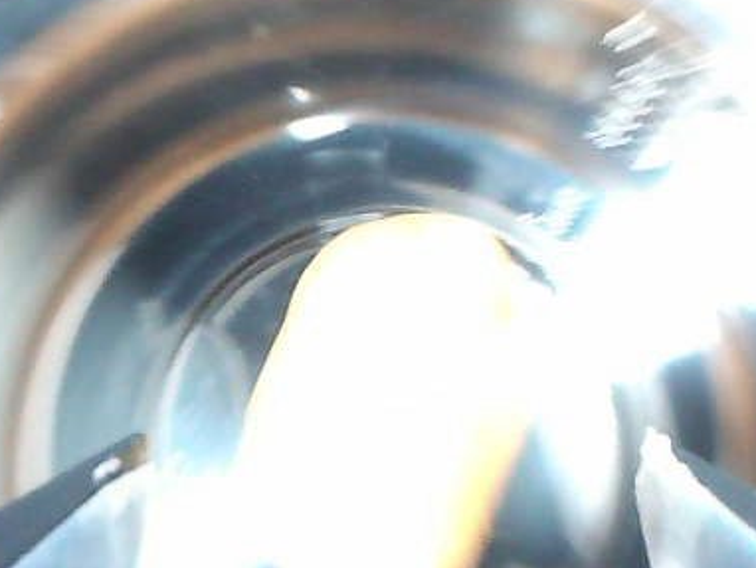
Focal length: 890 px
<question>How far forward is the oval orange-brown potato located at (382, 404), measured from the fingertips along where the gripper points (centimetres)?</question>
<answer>5.2</answer>
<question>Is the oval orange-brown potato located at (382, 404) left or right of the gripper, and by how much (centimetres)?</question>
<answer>0.3 left</answer>
